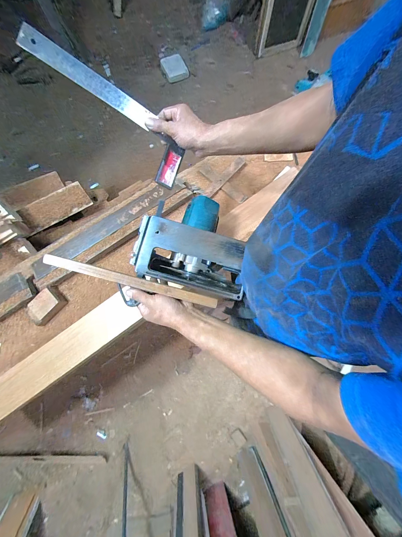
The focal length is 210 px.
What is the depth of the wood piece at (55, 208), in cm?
89.3
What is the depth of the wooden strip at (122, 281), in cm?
38.2
